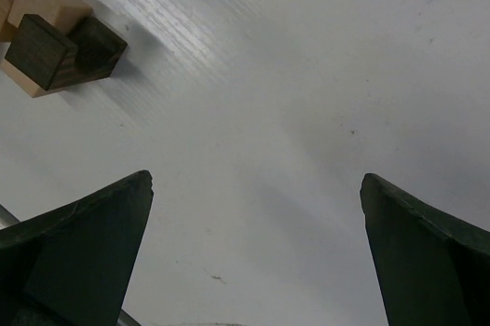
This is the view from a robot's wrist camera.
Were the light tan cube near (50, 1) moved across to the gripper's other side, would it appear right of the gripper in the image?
yes

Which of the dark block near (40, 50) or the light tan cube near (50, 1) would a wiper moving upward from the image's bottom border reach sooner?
the dark block

